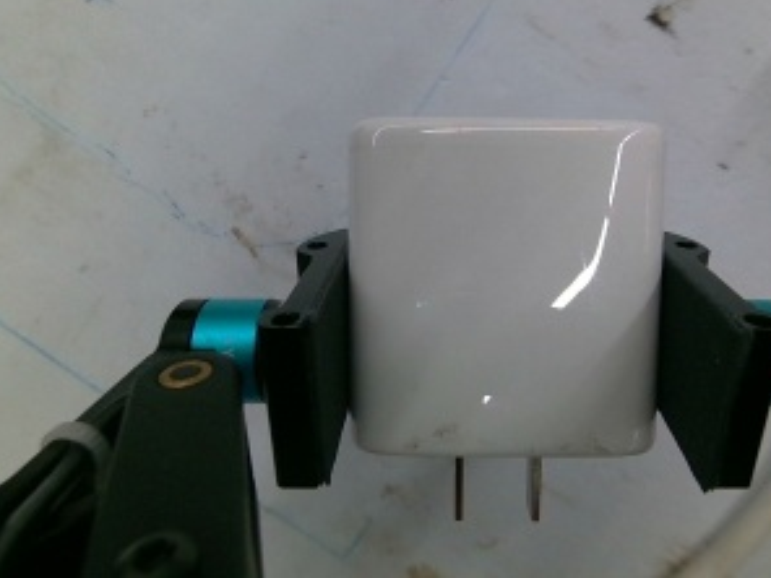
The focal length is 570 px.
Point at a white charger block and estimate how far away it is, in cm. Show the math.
Pixel: (509, 243)
Edge pixels: (505, 121), (505, 454)
Apparent size = 454 - 121 = 333 px
True size ~ 5.2 cm
Distance = focal length * true size / apparent size = 570 * 5.2 / 333 = 8.9 cm
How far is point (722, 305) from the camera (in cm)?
7.6
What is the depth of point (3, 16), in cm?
15.4
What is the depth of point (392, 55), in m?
0.151
